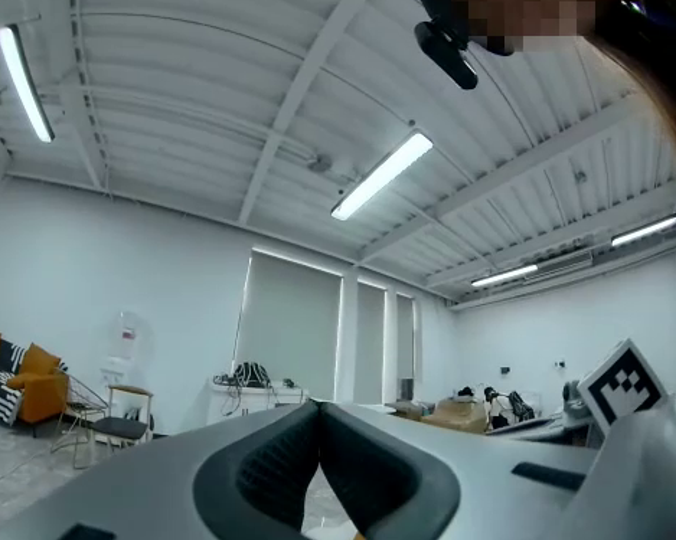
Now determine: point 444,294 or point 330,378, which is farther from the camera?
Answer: point 444,294
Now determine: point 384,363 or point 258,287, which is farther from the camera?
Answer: point 384,363
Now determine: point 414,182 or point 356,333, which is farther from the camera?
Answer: point 356,333
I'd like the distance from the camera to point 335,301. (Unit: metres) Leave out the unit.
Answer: 4.15
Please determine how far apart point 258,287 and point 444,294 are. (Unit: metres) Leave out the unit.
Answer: 4.64
